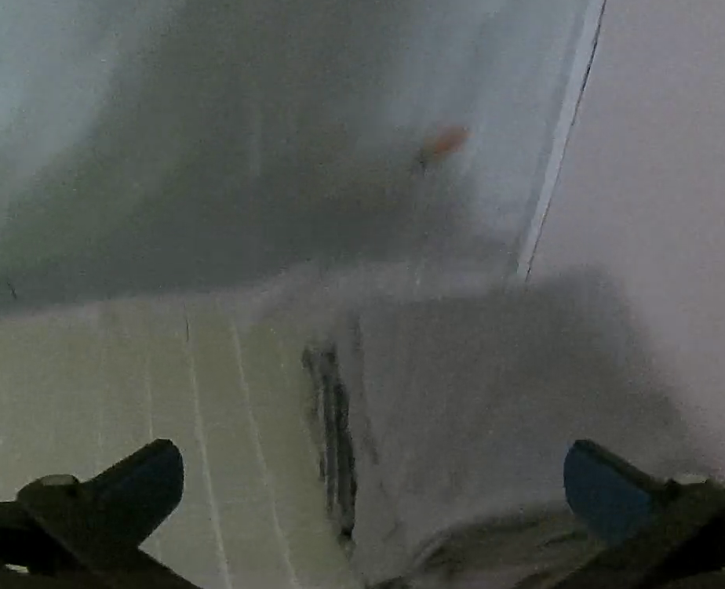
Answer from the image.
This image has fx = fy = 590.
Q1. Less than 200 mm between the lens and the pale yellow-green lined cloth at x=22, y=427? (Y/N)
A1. N

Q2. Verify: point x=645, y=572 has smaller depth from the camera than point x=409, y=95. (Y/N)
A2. Y

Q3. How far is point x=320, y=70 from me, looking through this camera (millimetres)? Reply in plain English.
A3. Estimated at 471 mm.

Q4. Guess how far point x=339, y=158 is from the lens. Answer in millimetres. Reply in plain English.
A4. 526 mm.

